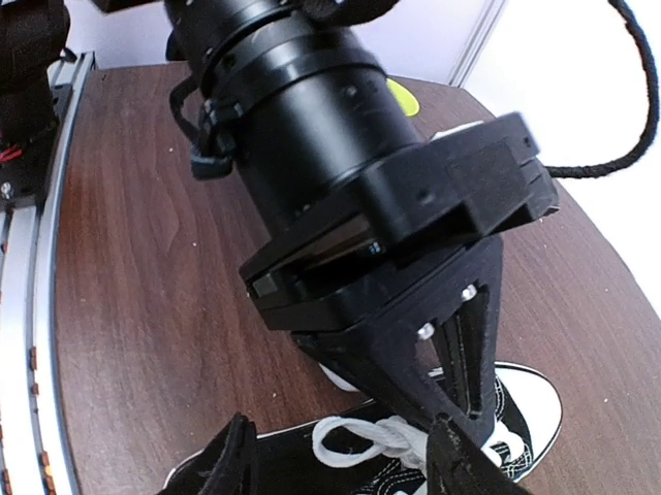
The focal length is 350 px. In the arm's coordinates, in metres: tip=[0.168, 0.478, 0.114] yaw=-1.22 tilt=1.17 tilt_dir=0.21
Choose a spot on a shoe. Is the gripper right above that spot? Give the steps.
Shoe: at (388, 464)
Spot straight below the gripper: (293, 459)
Error right in the image ≈ 0.048 m
Error up in the image ≈ -0.003 m
Image right, in the arm's axes = (cos(yaw), sin(yaw)) = (cos(-1.22), sin(-1.22)) = (0.344, -0.939)
Image up, in the arm's axes = (-sin(yaw), cos(yaw)) = (0.939, 0.344)
Move = error right * image right + error up * image up = 0.048 * (0.344, -0.939) + (-0.003) * (0.939, 0.344) = (0.014, -0.046) m
New position = tip + move = (0.168, 0.478) + (0.014, -0.046) = (0.182, 0.432) m
Length of the move = sqrt(0.014^2 + (-0.046)^2) = 0.048 m
Lined up (within 0.02 m)? 0.048 >= 0.02, so no
